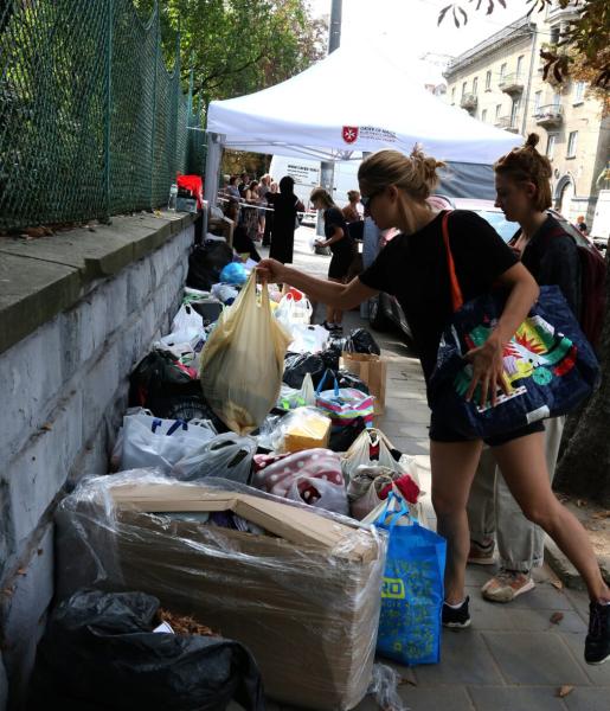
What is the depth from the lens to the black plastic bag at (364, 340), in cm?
622.7
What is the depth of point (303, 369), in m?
5.305
